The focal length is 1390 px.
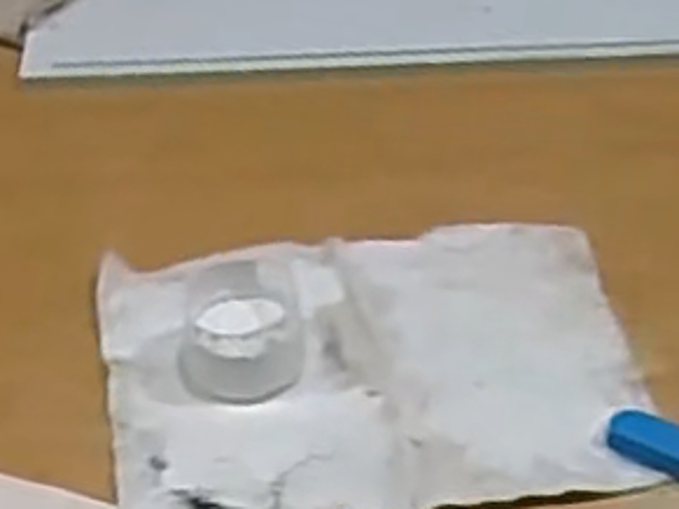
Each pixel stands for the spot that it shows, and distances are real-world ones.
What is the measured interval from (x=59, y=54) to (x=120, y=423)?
1.154ft

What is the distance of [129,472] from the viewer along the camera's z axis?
668mm

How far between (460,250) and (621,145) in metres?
0.143

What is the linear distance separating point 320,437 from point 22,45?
0.421 m

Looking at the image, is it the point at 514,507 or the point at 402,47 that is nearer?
the point at 514,507

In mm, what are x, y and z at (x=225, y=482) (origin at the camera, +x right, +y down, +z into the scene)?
(-56, 110, 667)

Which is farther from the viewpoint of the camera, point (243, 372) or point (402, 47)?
point (402, 47)

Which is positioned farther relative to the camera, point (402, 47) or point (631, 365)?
point (402, 47)

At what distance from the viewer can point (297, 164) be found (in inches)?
33.77

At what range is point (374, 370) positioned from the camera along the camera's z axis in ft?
2.393

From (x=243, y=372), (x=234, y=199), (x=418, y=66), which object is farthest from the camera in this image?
(x=418, y=66)

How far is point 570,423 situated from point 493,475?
5.2 centimetres

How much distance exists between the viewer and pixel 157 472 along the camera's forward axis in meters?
0.668

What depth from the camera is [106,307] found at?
0.765 meters

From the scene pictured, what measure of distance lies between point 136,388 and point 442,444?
0.531 feet

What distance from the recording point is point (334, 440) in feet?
2.265

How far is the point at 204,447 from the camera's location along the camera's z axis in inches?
26.94

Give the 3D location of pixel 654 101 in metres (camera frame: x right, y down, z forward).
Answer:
(0.202, -0.097, 0.901)

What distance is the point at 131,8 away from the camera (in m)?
0.997

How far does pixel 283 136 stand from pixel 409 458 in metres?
0.273

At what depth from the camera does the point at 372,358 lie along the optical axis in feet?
2.415

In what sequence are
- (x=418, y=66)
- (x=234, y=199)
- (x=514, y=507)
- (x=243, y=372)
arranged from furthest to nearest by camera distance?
(x=418, y=66), (x=234, y=199), (x=243, y=372), (x=514, y=507)

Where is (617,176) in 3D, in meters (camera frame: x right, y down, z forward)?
(0.169, -0.047, 0.851)
